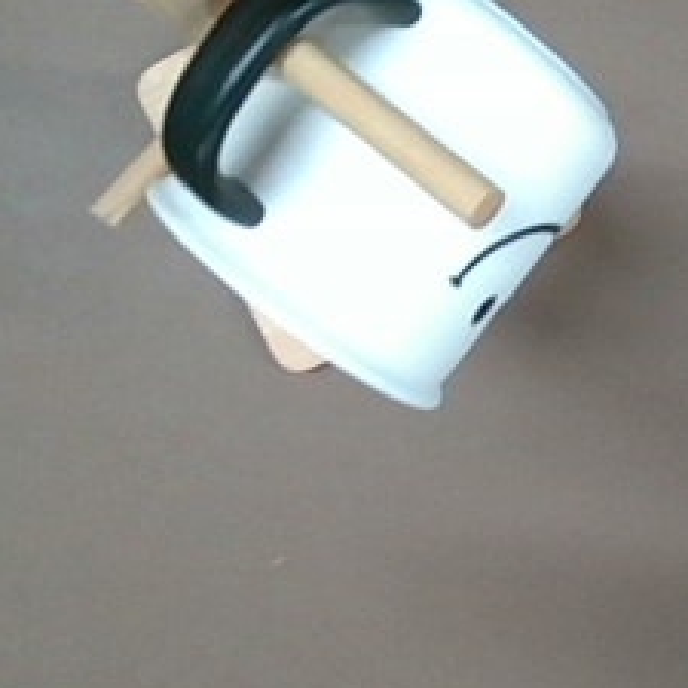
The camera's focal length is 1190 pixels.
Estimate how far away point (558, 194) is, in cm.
29.3
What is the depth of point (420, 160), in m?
0.233
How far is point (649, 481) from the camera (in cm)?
56.4
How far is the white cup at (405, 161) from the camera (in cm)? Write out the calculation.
Physical size: about 8.8 cm
Endpoints: (276, 319), (517, 25)
Apparent size = sqrt((517 - 276)^2 + (319 - 25)^2) = 380 px
Distance = focal length * physical size / apparent size = 1190 * 8.8 / 380 = 27.6 cm
